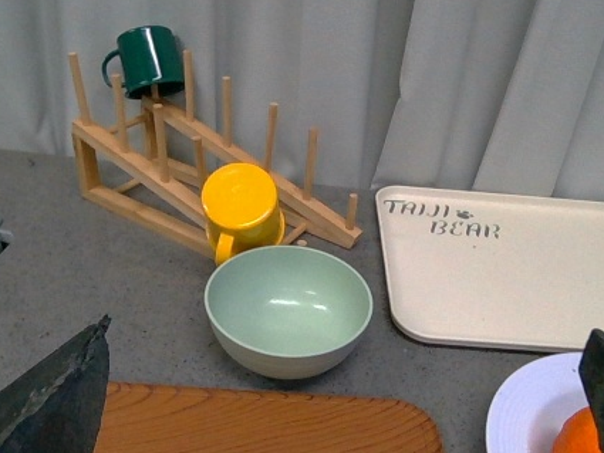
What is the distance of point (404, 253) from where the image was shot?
62.8 centimetres

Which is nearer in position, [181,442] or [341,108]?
[181,442]

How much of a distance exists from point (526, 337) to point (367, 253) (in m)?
0.186

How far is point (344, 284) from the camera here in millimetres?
498

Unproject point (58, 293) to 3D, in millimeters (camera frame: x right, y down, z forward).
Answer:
(-234, 64, 538)

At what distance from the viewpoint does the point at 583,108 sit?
2.206 ft

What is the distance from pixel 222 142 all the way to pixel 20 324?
0.306m

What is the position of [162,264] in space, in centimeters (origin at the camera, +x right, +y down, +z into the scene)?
(-14.5, 4.0, 58.7)

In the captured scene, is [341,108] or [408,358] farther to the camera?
[341,108]

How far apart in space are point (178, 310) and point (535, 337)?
333 millimetres

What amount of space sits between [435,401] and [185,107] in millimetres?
464

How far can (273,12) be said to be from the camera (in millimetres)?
648

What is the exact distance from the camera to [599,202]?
73.7 cm

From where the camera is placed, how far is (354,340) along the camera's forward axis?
42.6 cm

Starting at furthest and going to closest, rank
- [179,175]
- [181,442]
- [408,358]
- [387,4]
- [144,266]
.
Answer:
[179,175], [387,4], [144,266], [408,358], [181,442]

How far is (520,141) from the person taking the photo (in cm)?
68.7

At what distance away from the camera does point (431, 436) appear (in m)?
0.411

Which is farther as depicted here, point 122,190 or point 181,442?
point 122,190

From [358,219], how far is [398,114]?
0.133 m

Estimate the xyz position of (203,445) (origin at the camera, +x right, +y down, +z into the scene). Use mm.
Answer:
(-68, 153, 389)

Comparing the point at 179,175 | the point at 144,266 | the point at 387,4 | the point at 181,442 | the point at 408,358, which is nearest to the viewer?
the point at 181,442

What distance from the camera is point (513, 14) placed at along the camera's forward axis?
632mm

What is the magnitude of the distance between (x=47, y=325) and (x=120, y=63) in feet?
1.169
